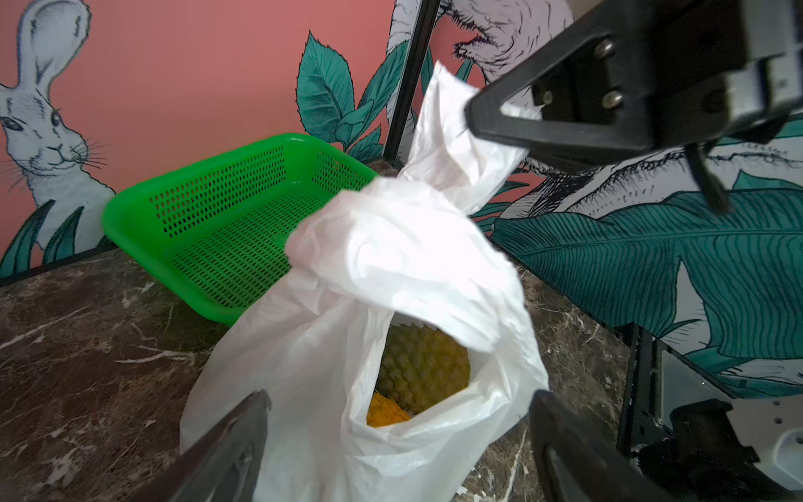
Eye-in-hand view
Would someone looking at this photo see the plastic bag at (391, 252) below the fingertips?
no
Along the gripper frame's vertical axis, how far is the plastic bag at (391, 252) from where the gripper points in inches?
up: 2.2
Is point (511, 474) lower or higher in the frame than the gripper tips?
lower
